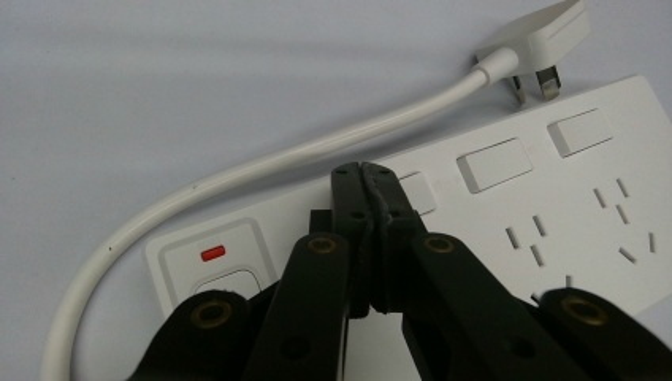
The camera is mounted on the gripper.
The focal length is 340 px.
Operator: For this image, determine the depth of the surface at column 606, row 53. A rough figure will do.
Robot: roughly 185 millimeters
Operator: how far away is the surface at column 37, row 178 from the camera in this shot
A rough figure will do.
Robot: roughly 117 millimeters
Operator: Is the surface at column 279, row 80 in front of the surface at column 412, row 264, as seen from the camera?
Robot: nope
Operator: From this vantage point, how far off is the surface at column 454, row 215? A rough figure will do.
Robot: roughly 117 millimeters
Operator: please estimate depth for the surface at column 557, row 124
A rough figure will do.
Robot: roughly 133 millimeters
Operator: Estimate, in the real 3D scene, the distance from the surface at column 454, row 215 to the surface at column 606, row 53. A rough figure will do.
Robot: roughly 151 millimeters
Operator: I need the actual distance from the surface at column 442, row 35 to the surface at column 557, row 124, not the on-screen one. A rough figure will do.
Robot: roughly 69 millimeters
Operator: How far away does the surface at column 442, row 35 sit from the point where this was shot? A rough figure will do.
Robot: roughly 166 millimeters
